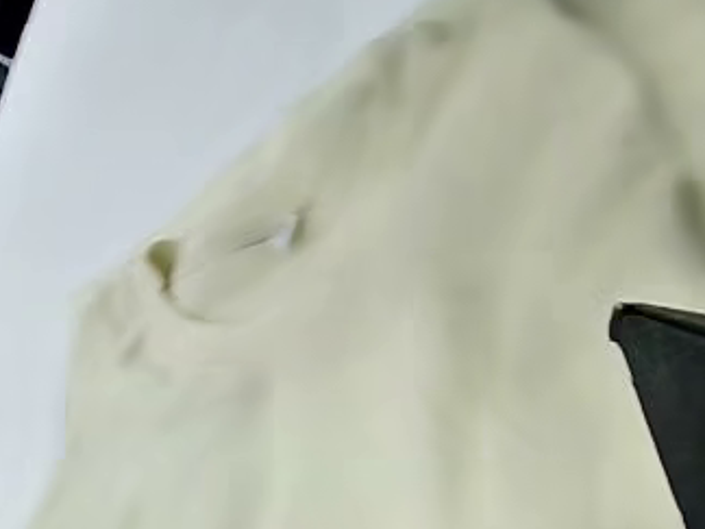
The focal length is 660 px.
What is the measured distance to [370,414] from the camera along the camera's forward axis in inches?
8.70

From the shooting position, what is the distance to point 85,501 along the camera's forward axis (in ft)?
1.10

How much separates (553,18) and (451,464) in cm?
16.2

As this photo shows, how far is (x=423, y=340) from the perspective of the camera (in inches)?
8.61

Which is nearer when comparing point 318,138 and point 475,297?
point 475,297

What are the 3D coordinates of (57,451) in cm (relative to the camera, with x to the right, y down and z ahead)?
(-17.7, 11.3, 38.5)

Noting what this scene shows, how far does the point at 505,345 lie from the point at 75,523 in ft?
0.85

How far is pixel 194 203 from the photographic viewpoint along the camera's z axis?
39.6 centimetres

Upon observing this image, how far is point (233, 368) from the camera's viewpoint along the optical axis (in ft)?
0.96

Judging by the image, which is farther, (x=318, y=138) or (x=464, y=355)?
(x=318, y=138)

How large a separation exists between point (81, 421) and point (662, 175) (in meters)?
0.34

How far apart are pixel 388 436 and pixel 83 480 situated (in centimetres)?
21.8

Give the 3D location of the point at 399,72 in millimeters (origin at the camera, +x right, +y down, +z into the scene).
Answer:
(21, -85, 301)

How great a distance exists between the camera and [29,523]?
1.213 feet

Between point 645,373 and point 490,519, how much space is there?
101mm

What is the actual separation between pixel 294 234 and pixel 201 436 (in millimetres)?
101

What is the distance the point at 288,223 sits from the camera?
31.4 centimetres

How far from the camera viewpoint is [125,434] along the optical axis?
33.7 cm

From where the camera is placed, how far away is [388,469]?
20.5cm

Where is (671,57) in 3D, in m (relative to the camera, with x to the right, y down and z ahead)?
(0.093, -0.060, 0.200)
